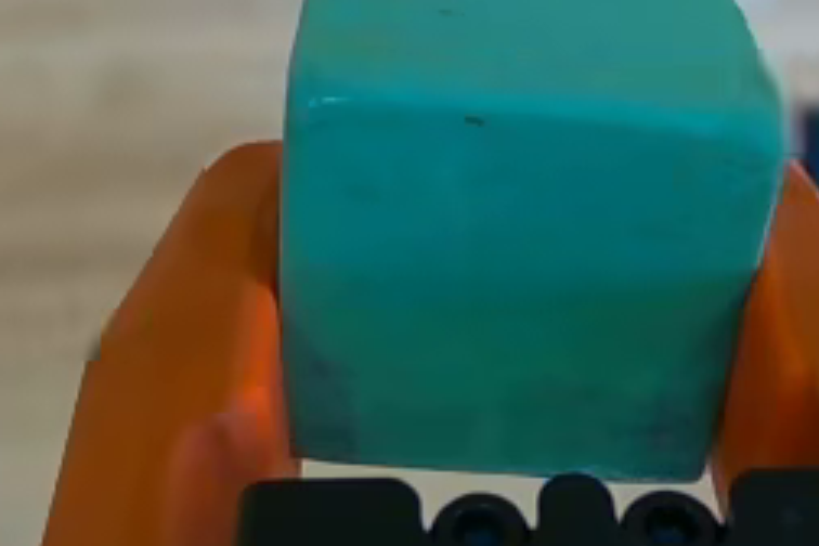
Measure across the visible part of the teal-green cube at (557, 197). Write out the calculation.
Actual size ~ 3.9 cm
Edge pixels: (285, 179), (768, 212)
Size in pixels = sqrt((768 - 285)**2 + (212 - 179)**2) = 484 px
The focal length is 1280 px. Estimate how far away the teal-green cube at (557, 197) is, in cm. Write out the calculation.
Distance = focal length * actual size / size in pixels = 1280 * 3.9 / 484 = 10.3 cm
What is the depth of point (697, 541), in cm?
7.5
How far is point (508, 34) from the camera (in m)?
0.107
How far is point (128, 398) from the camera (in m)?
0.098
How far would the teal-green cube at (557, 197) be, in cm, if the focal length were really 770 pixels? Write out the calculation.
Distance = focal length * actual size / size in pixels = 770 * 3.9 / 484 = 6.2 cm
